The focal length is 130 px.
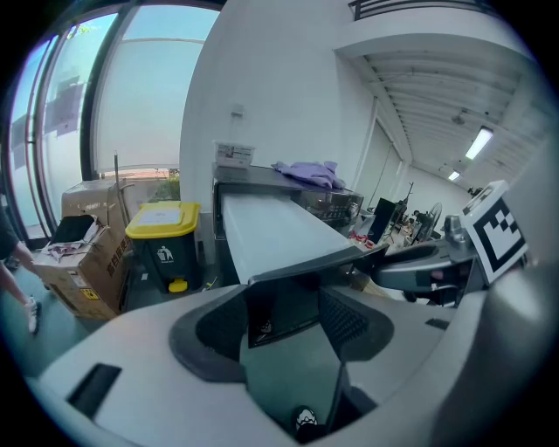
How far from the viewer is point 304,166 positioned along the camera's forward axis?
0.482m

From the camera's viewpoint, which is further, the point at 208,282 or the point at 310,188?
the point at 208,282

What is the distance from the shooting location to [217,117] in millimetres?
713

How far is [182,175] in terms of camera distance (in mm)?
765

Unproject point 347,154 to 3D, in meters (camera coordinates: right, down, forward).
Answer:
(0.901, -0.915, 1.580)

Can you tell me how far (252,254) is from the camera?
11.7 centimetres

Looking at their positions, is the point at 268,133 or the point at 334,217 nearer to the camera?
the point at 334,217

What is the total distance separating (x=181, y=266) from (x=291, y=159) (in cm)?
122.6

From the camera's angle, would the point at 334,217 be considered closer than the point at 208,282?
Yes

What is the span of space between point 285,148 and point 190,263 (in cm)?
115.6

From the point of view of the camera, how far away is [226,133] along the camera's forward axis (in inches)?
31.51

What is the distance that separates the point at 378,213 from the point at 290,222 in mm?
3176

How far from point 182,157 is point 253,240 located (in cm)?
97.3

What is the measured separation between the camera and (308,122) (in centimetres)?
108.2

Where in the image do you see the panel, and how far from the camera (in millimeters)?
(284, 234), 142 millimeters

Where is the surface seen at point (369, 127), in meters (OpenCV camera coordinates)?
(1.392, -1.506, 1.588)

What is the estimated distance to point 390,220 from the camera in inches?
95.24

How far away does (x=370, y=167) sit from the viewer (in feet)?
7.838
